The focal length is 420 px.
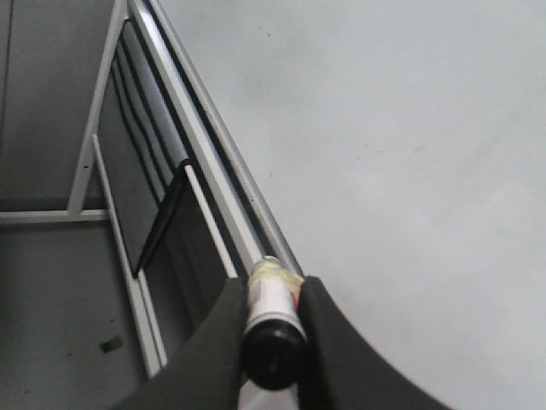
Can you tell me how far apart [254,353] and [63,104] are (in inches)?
40.36

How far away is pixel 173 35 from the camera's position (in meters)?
0.612

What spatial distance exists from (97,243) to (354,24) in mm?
1154

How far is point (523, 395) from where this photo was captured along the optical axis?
23.1 centimetres

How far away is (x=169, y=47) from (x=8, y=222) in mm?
825

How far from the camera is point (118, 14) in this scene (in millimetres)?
826

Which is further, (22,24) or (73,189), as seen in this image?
(73,189)

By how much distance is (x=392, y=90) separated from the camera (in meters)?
0.299

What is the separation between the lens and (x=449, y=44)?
10.39 inches

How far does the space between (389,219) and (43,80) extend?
0.875 metres

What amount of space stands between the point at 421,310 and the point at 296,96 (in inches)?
8.41

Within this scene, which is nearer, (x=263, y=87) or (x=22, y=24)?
(x=263, y=87)

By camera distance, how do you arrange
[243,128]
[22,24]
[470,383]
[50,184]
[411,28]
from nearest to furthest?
[470,383], [411,28], [243,128], [22,24], [50,184]

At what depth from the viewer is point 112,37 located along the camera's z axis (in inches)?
33.55

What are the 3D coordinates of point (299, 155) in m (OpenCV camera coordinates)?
(0.021, -0.038, 0.383)

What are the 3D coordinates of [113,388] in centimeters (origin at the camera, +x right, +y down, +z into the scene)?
(-39.2, 46.1, 101.3)

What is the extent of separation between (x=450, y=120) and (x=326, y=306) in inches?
8.17

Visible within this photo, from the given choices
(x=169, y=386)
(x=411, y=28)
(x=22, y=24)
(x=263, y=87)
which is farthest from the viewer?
(x=22, y=24)

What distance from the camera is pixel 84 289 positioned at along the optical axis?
3.802 ft

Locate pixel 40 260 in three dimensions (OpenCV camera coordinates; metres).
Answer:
(-0.651, 0.179, 1.165)

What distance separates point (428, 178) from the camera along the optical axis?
0.904ft

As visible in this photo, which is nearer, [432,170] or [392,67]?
[432,170]

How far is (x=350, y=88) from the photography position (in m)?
0.332
